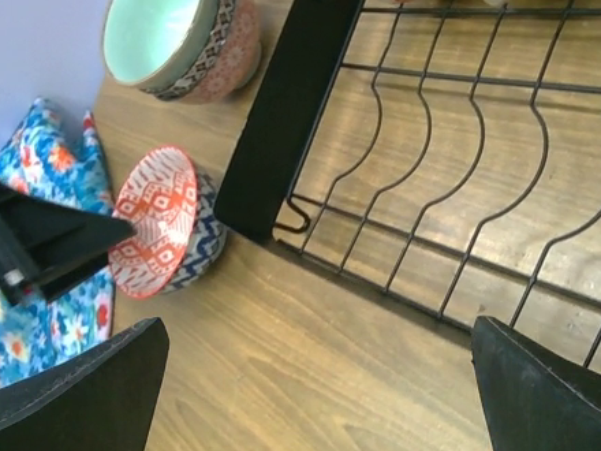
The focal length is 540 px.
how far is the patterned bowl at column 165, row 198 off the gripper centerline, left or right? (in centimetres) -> Left: 12.8cm.
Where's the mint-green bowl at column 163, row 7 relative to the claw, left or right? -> Left.
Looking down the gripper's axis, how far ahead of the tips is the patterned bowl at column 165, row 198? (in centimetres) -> 22.8cm.
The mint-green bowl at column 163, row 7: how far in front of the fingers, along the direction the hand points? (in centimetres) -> 35.0cm.
